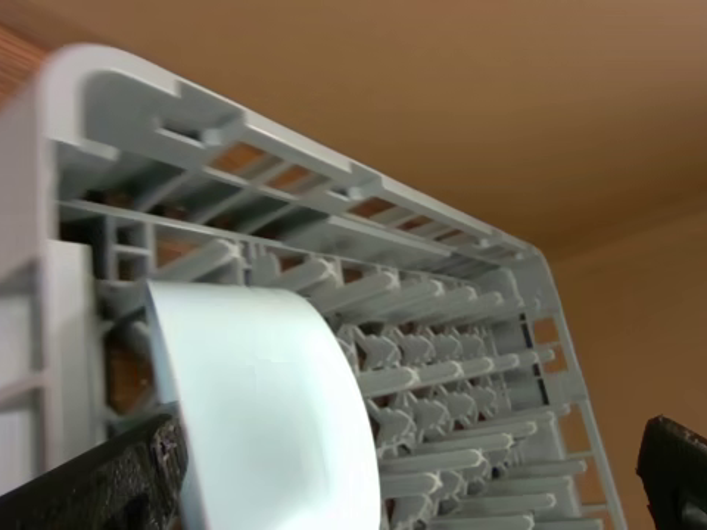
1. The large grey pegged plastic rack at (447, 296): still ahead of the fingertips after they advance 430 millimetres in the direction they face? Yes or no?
no
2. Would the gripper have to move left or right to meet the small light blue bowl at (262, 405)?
left
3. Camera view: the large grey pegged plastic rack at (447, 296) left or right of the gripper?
right
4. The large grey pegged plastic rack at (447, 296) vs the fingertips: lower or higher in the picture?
higher
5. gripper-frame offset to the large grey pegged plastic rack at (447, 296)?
right 28 millimetres, down 127 millimetres, forward 295 millimetres
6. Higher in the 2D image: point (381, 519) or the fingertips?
the fingertips
